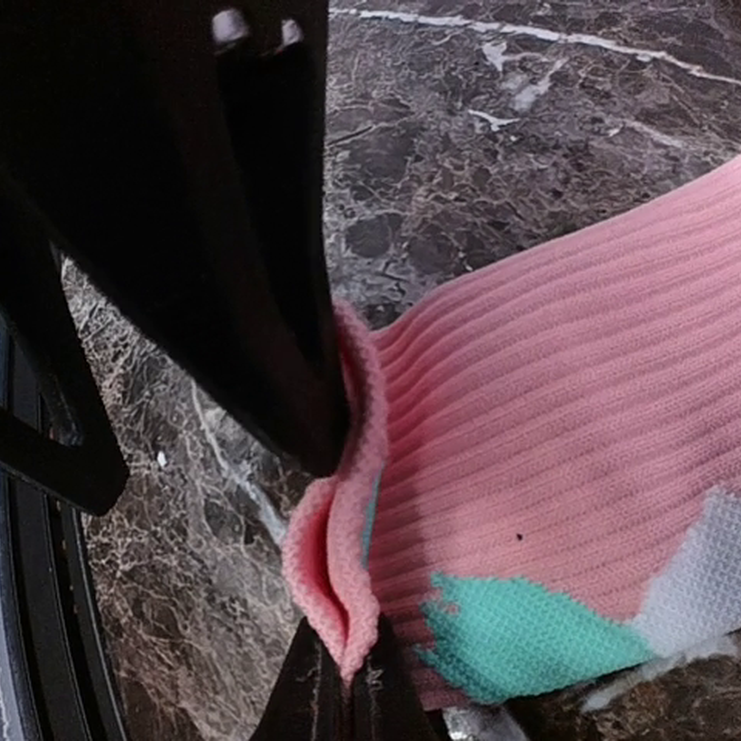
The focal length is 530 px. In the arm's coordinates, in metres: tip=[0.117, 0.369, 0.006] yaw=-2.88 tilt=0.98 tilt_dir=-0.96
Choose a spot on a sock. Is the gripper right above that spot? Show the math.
Sock: at (592, 477)
Spot straight below the gripper: (357, 638)
Offset right in the image ~ 0.049 m
Offset up in the image ~ 0.025 m
Image right, in the arm's axes = (cos(yaw), sin(yaw)) = (cos(-2.88), sin(-2.88)) = (-0.966, -0.259)
Image up, in the arm's axes = (-sin(yaw), cos(yaw)) = (0.259, -0.966)
Move = offset right * image right + offset up * image up = 0.049 * (-0.966, -0.259) + 0.025 * (0.259, -0.966) = (-0.041, -0.037) m
Target = tip + move = (0.117, 0.369) + (-0.041, -0.037) = (0.076, 0.332) m
Length of the move = sqrt((-0.041)**2 + (-0.037)**2) = 0.055 m
Lined up (within 0.02 m)? 0.055 >= 0.02, so no
